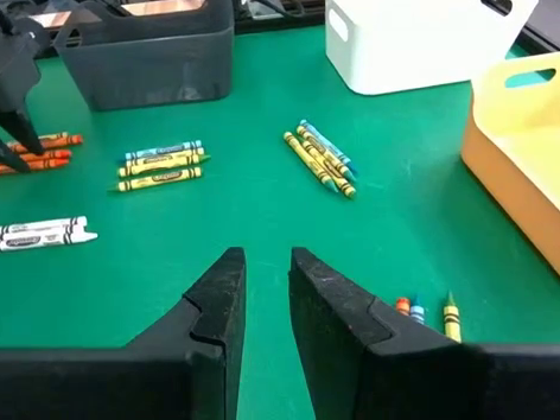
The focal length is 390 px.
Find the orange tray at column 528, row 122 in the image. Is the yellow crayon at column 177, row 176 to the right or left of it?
left

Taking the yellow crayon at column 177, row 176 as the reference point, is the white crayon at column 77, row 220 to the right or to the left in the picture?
left

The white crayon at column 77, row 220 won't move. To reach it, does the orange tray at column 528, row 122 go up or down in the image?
down

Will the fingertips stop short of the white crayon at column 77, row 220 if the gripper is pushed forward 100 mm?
yes

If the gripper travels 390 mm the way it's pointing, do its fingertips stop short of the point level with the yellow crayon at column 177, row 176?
no

